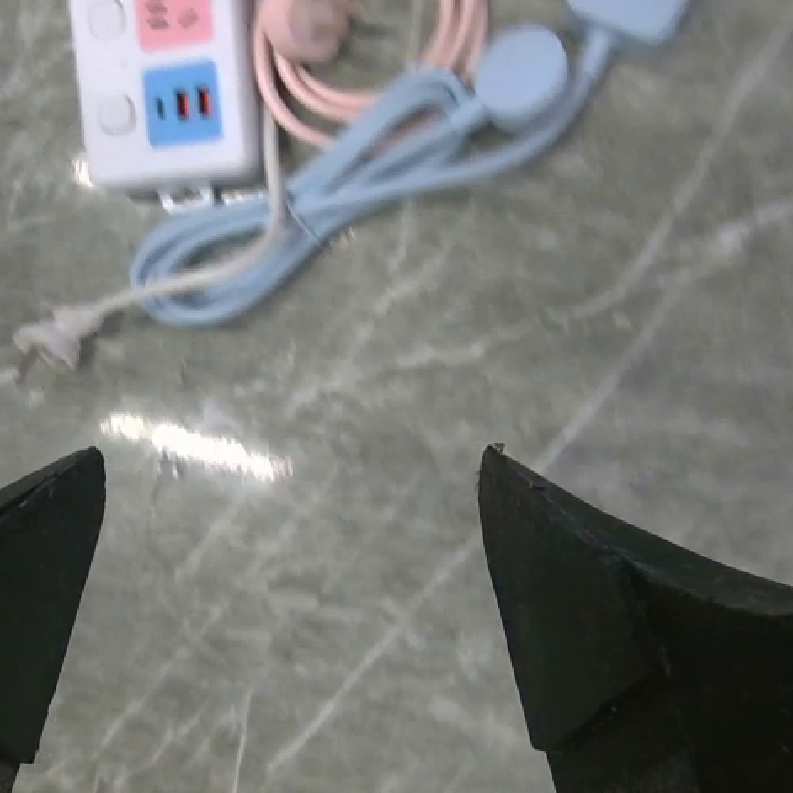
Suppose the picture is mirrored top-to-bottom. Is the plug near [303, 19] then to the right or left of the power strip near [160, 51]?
Right.
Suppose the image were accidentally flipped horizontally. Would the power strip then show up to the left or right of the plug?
Right.
